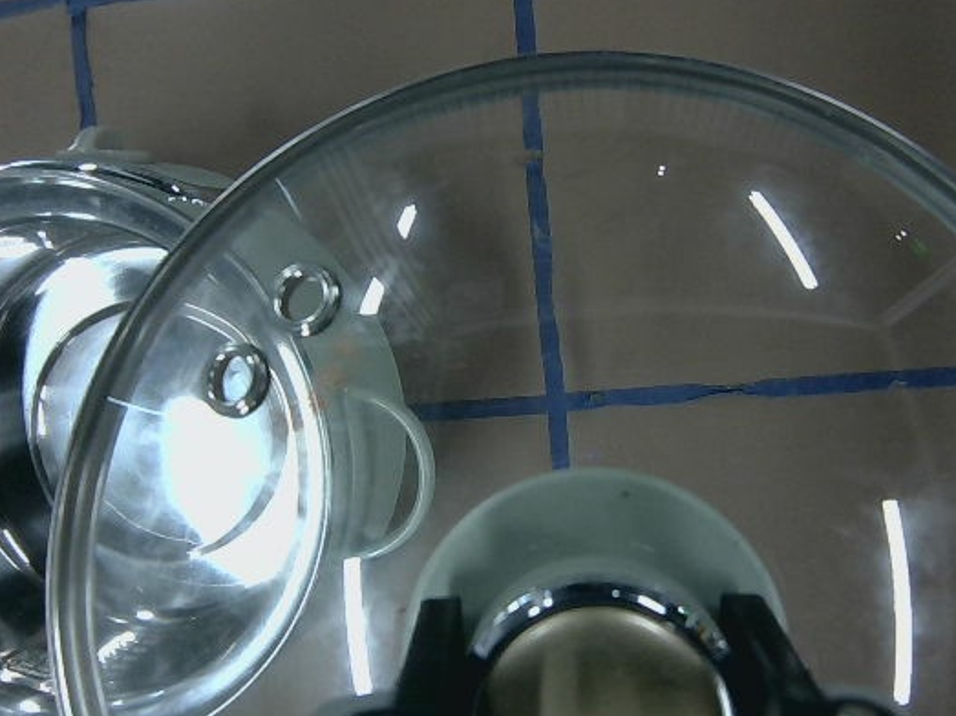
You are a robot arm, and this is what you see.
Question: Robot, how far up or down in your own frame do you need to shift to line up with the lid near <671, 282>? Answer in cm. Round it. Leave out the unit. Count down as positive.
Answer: -6

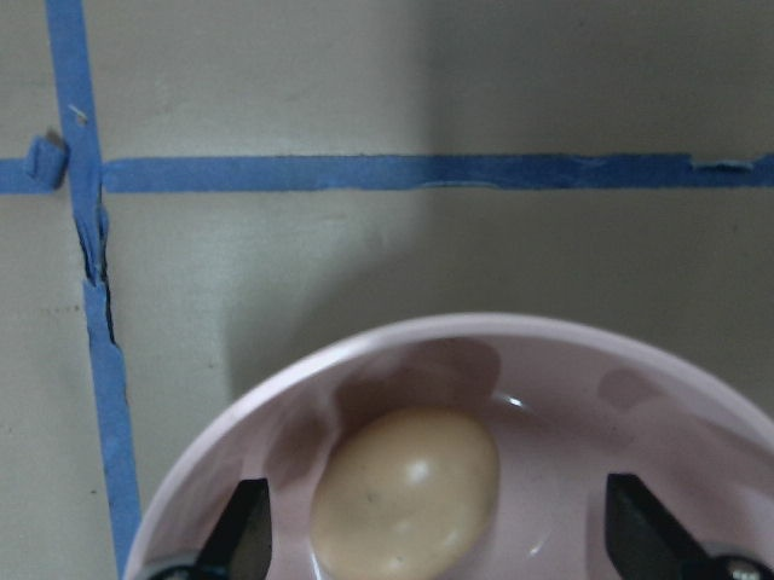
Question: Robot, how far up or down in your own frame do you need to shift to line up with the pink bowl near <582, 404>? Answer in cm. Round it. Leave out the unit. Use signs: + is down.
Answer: -2

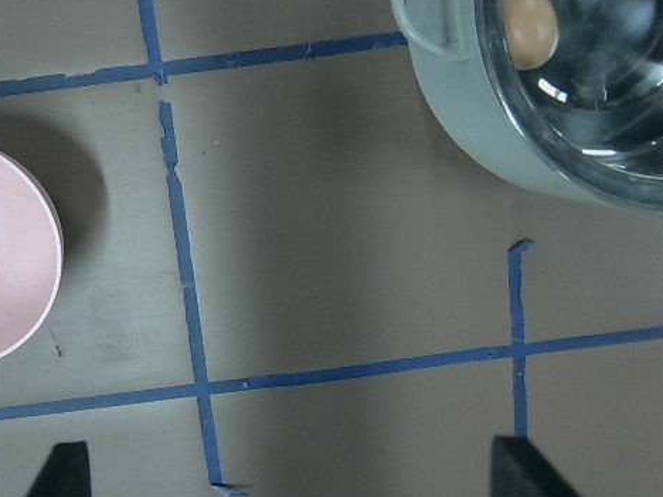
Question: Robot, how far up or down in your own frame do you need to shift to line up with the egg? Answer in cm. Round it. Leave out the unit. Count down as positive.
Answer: -15

